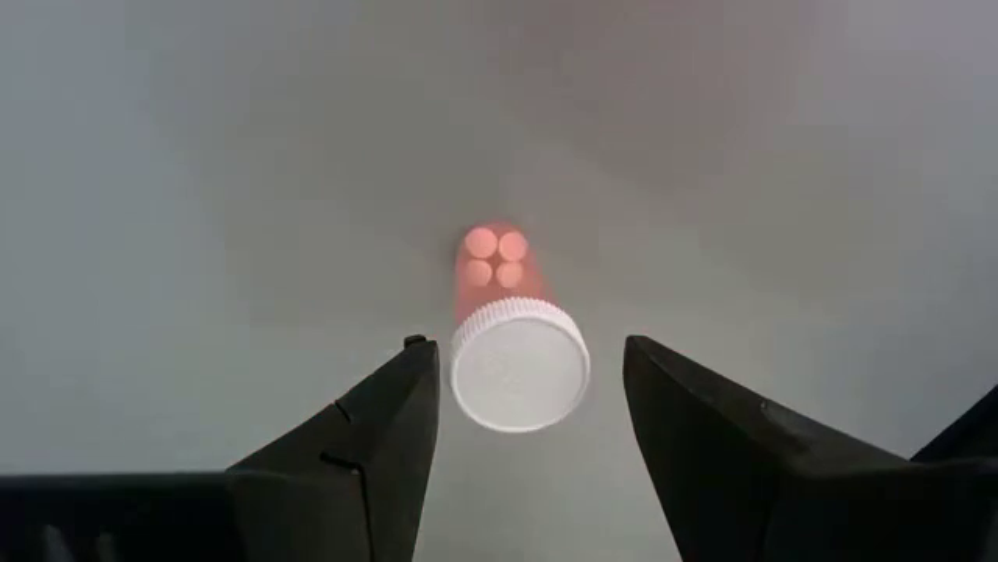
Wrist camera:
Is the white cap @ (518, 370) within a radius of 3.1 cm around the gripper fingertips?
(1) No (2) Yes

2

